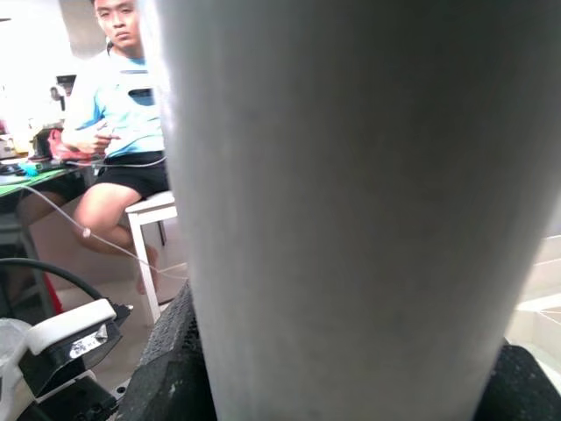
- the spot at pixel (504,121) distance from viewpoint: 4.0 centimetres.
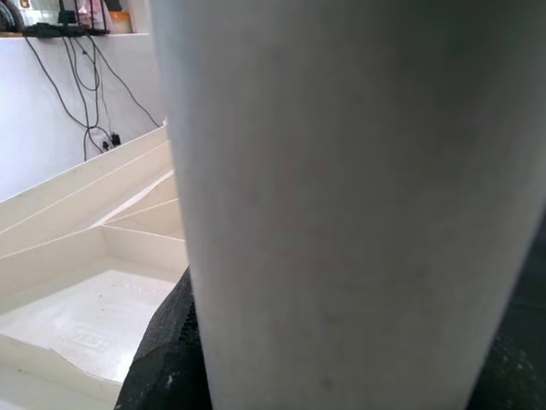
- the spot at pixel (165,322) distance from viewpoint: 6.8 centimetres.
